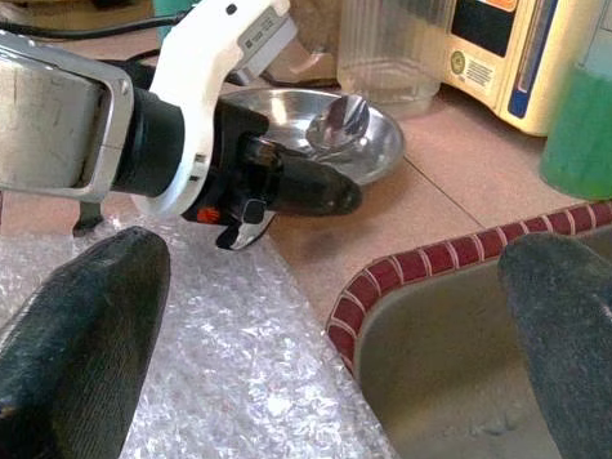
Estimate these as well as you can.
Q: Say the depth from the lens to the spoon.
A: 38.9 cm.
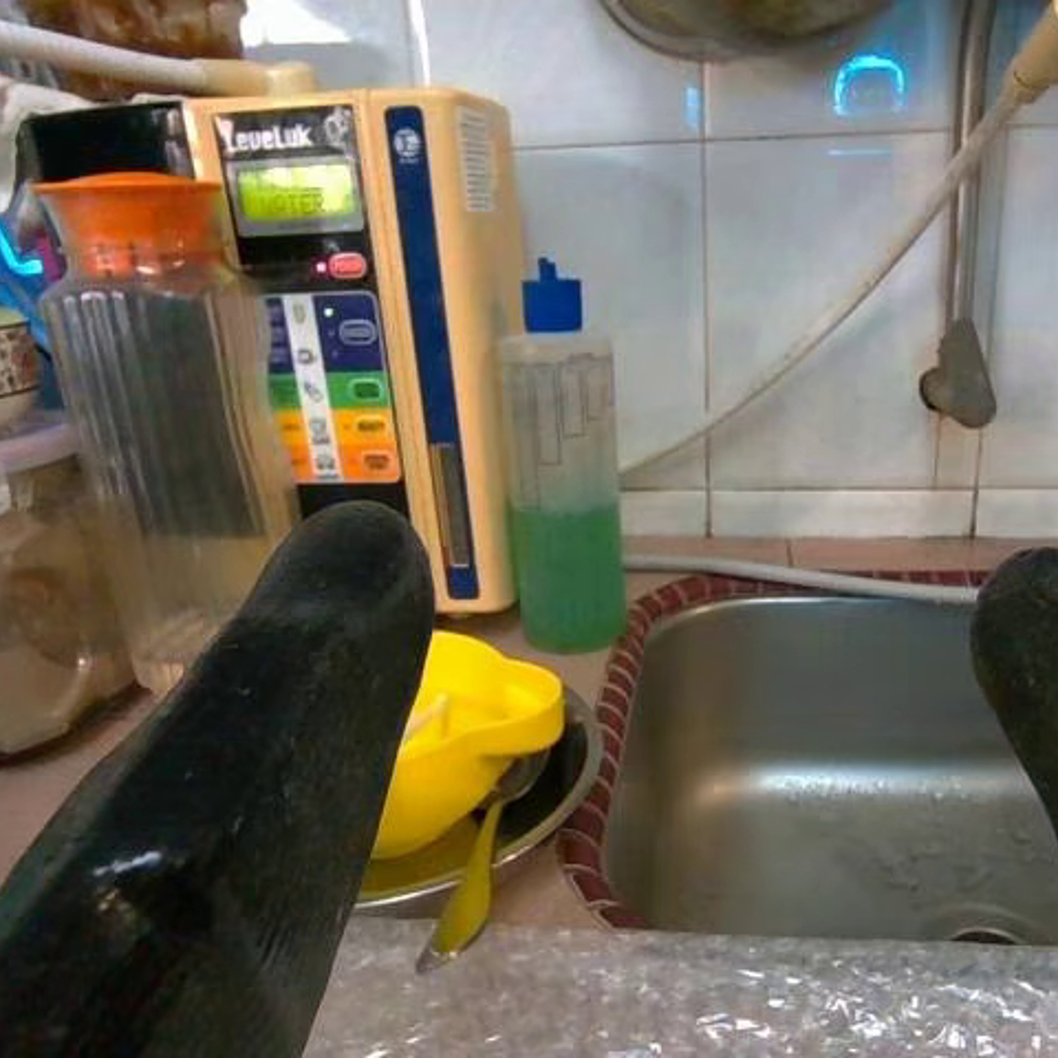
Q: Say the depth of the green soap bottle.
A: 44.2 cm.
